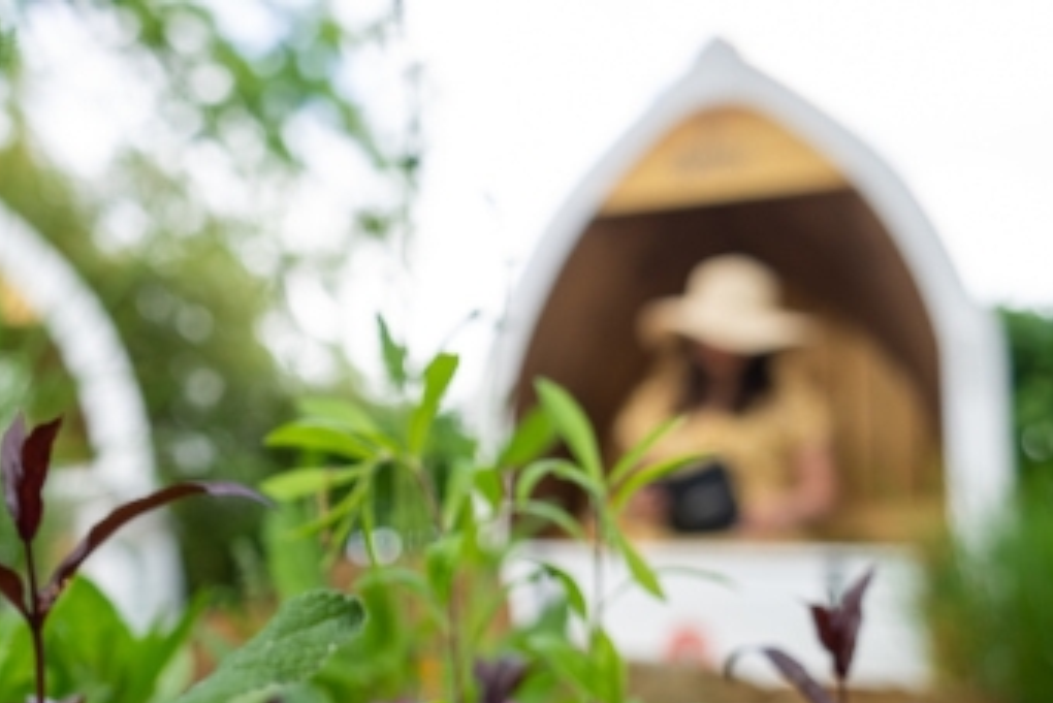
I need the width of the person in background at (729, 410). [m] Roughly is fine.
Approx. 0.5 m.
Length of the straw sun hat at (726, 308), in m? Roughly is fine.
Approx. 0.4 m.
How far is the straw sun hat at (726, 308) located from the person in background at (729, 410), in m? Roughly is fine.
Approx. 0.3 m.
